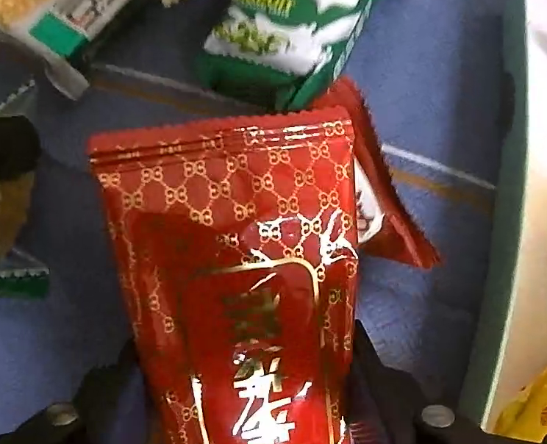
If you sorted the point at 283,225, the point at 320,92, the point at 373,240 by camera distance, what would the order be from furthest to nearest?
the point at 320,92
the point at 373,240
the point at 283,225

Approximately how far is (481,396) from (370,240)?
54 millimetres

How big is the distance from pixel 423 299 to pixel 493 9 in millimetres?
124

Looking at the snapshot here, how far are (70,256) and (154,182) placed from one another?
0.07 m

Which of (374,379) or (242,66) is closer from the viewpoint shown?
(374,379)

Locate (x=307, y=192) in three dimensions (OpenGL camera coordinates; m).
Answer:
(0.007, 0.006, -0.090)

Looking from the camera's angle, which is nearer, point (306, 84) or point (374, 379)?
point (374, 379)

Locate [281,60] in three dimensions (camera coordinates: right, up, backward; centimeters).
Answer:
(0.3, 4.9, -13.1)

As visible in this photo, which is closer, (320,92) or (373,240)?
(373,240)

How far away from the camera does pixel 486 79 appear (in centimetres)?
15.2

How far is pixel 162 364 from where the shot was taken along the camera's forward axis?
93 mm

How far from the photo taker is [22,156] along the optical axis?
0.393ft

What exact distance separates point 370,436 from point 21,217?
0.386 feet

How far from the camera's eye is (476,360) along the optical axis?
12.1cm

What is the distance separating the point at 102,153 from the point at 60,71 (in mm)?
76

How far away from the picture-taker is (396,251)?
120mm

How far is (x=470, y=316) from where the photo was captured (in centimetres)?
13.4

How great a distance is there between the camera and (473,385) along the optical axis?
117mm

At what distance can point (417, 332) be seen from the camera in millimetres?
134

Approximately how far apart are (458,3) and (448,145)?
67 mm

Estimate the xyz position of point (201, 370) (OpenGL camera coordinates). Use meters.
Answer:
(-0.015, -0.033, -0.094)

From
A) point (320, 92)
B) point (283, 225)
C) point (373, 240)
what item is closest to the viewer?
point (283, 225)

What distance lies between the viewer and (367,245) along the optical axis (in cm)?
12.2
